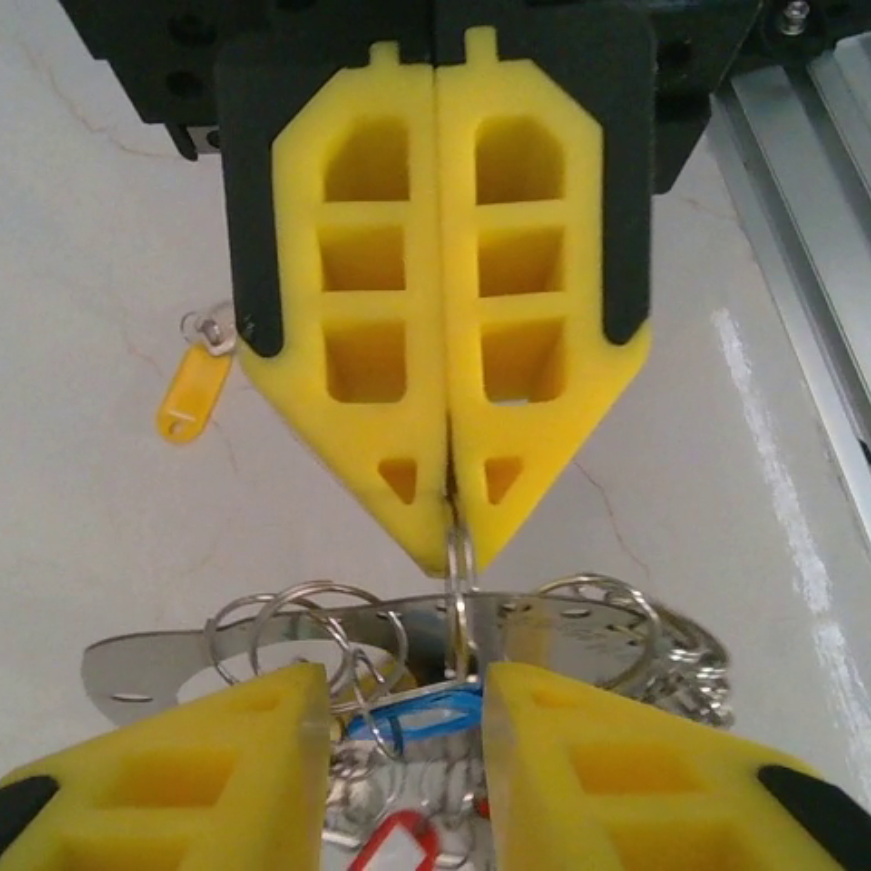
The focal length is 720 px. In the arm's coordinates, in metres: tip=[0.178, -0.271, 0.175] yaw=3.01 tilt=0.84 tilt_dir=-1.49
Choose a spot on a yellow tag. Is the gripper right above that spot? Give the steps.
Yellow tag: at (195, 391)
Spot straight below the gripper: (517, 706)
Offset right in the image ≈ -0.128 m
Offset up in the image ≈ 0.128 m
Image right, in the arm's axes = (cos(yaw), sin(yaw)) = (cos(3.01), sin(3.01)) = (-0.991, 0.131)
Image up, in the arm's axes = (-sin(yaw), cos(yaw)) = (-0.131, -0.991)
Move = offset right × image right + offset up × image up = -0.128 × (-0.991, 0.131) + 0.128 × (-0.131, -0.991) = (0.110, -0.144) m
Goal = tip + move = (0.178, -0.271) + (0.110, -0.144) = (0.288, -0.415) m
Length of the move = √(0.110² + (-0.144)²) = 0.181 m
Lined up (within 0.02 m)? 0.181 ≥ 0.02, so no
